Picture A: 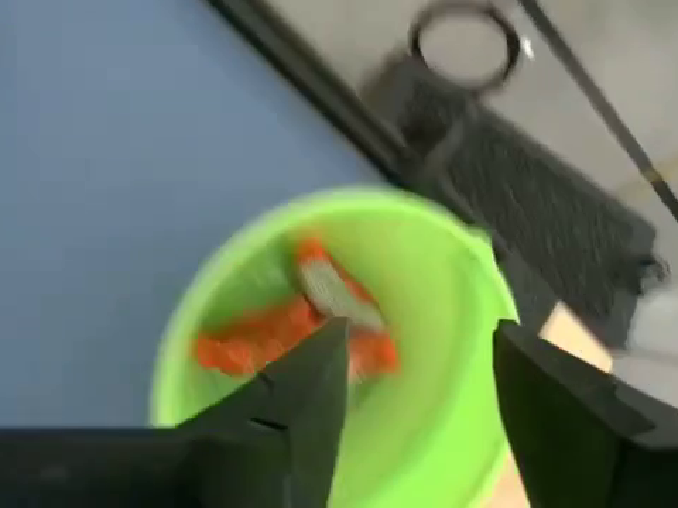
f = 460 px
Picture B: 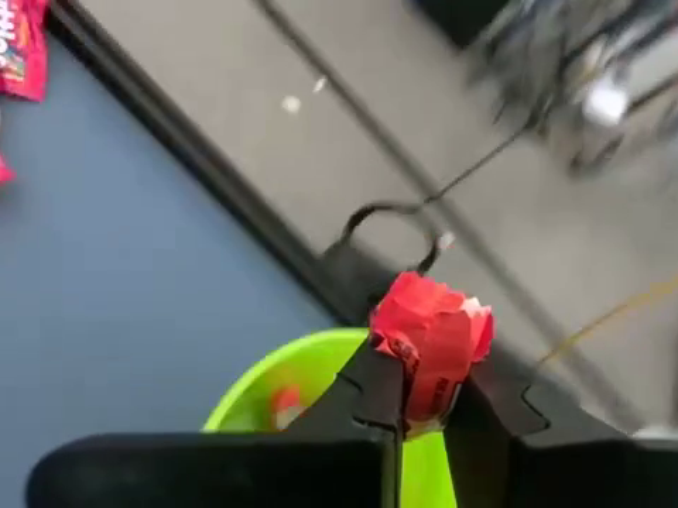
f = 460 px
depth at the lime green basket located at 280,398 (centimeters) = 24.7
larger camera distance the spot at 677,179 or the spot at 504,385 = spot at 677,179
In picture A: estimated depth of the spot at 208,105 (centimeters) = 26.0
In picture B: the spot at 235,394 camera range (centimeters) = 17.3
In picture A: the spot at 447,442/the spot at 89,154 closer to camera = spot at 447,442
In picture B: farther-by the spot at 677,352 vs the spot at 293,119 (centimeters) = 78.5
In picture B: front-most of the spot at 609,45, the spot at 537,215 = spot at 537,215
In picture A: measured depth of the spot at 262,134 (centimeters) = 27.0
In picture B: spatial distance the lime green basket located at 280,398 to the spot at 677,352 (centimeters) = 280.3
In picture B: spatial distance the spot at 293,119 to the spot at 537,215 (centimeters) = 123.3
